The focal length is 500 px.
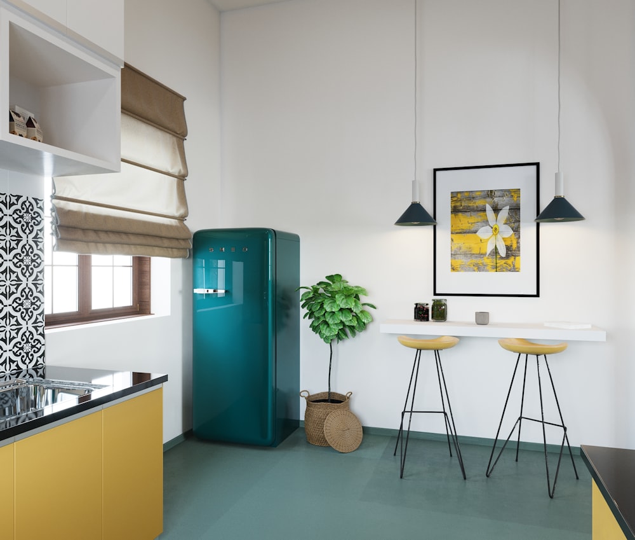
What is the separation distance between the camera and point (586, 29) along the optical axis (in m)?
3.61

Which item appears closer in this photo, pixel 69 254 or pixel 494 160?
pixel 69 254

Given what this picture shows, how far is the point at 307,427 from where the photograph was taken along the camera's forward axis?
3.88 metres

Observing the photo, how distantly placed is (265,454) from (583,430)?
2.29 m

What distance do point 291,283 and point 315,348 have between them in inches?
23.8

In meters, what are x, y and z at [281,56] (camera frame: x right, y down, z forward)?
(-0.31, -1.82, 4.32)

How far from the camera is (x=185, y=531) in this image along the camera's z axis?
8.45 feet

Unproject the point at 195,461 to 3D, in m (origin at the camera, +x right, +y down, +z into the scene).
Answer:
(-0.85, 1.32, 3.48)

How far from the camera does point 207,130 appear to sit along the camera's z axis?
14.0 ft

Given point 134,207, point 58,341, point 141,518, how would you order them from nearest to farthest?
point 141,518 → point 58,341 → point 134,207

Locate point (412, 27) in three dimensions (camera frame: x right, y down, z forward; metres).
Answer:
(0.75, -1.91, 3.97)

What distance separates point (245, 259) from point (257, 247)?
0.41 ft

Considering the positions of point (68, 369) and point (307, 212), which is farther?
point (307, 212)

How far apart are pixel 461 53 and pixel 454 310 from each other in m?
1.97

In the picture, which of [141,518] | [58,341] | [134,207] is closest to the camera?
[141,518]

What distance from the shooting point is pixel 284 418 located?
3.89m

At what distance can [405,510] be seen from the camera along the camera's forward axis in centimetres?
282

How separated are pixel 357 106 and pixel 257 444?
277 centimetres

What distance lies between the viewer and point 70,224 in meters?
2.77

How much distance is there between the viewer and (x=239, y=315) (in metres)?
3.74

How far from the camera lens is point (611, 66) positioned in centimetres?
356

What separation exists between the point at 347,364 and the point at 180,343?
1.35 metres

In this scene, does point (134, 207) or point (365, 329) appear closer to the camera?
point (134, 207)
